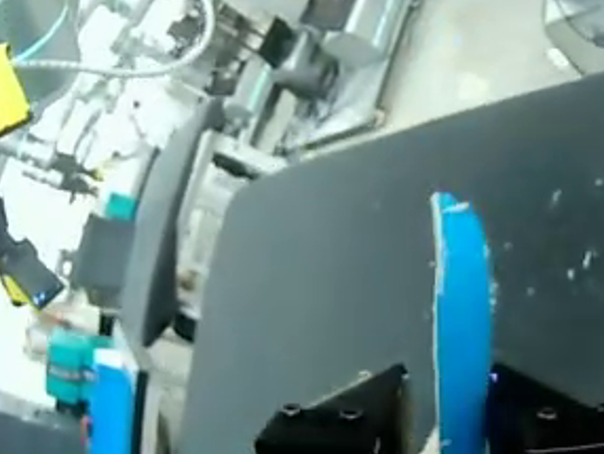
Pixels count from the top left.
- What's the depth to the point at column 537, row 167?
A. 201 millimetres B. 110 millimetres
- A
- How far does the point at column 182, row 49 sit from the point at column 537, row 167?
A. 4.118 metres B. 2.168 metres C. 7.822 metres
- A
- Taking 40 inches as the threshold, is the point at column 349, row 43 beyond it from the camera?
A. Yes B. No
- A
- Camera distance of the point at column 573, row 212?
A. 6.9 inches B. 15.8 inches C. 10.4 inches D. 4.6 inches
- A
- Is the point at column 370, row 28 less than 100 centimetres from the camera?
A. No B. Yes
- A
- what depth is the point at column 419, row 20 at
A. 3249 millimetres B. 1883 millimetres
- B
